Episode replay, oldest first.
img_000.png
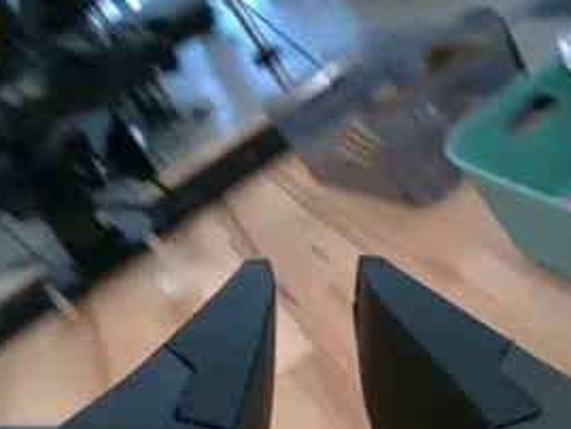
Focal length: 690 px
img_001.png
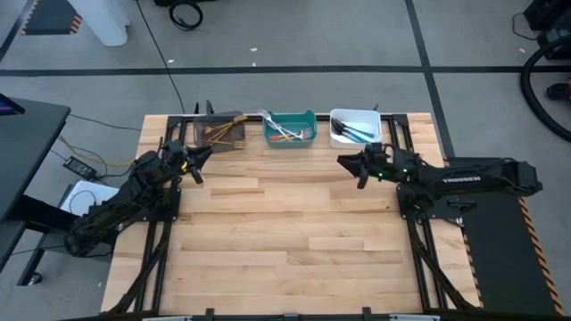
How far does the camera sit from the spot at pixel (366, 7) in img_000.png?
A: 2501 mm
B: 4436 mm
B
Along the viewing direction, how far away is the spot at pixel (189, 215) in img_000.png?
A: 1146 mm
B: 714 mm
B
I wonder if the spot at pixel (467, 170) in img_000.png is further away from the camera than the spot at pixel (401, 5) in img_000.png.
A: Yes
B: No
B
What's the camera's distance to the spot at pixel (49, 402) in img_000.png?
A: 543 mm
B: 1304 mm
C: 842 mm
A
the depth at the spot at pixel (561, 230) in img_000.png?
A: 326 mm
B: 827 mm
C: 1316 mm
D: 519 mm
A
